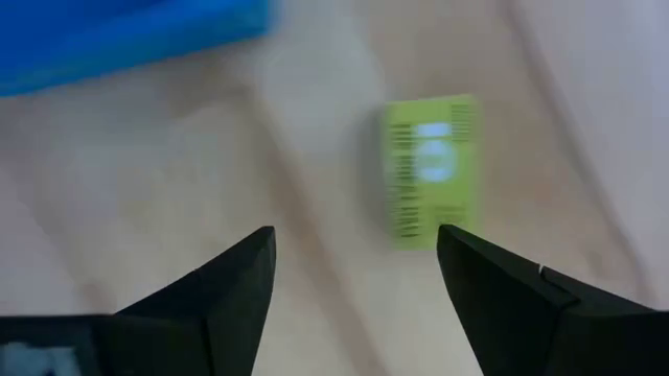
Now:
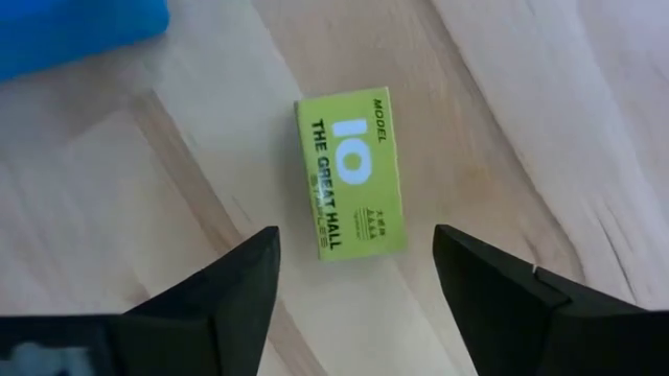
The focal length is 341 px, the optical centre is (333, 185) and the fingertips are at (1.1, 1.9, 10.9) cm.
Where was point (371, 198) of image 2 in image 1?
[448, 196]
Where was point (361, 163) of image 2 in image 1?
[441, 163]
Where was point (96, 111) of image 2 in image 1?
[201, 98]
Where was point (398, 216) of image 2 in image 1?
[474, 214]
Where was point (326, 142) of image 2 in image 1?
[410, 142]
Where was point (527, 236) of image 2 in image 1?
[590, 249]
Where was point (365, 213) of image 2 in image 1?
[443, 209]
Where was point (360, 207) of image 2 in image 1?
[438, 203]
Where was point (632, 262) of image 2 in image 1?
out of view
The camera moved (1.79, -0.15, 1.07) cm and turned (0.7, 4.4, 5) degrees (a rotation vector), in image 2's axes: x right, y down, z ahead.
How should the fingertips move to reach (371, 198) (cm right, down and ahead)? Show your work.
Match in image 1: (448, 196)
Lens distortion: small
Without the rotation = (448, 196) rotated by (-0.7, -4.4, -5) degrees = (420, 191)
Disparity in x = 420 - 371 = 49 px
Pixels from centre = 420 - 333 = 87 px
Depth = (focal length * move right - pixels from centre * move ahead) / disparity = (341 * 1.79 - 87 * 1.07) / 49 = (610.39 - 93.09) / 49 = 517.3 / 49 = 10.6 cm
Right of the camera = (x - centre x) * depth / focal length = (371 - 333) * 10.6 / 341 = 1.2 cm
Down from the camera = (y - centre y) * depth / focal length = (198 - 185) * 10.6 / 341 = 0.4 cm
Offset = (right, down, depth) - fingertips = (1.2, 0.4, 10.6) - (1.1, 1.9, 10.9) = (0.1, -1.5, -0.3) cm
Would the fingertips close on that exact spot? maybe
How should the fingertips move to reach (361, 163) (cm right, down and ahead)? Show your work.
Match in image 1: (441, 163)
Lens distortion: small
Without the rotation = (441, 163) rotated by (-0.7, -4.4, -5) degrees = (411, 160)
Disparity in x = 411 - 361 = 50 px
Pixels from centre = 411 - 333 = 78 px
Depth = (focal length * move right - pixels from centre * move ahead) / disparity = (341 * 1.79 - 78 * 1.07) / 50 = (610.39 - 83.46) / 50 = 526.93 / 50 = 10.5 cm
Right of the camera = (x - centre x) * depth / focal length = (361 - 333) * 10.5 / 341 = 0.9 cm
Down from the camera = (y - centre y) * depth / focal length = (163 - 185) * 10.5 / 341 = -0.7 cm
Offset = (right, down, depth) - fingertips = (0.9, -0.7, 10.5) - (1.1, 1.9, 10.9) = (-0.2, -2.6, -0.4) cm
Would the fingertips close on that exact spot? no
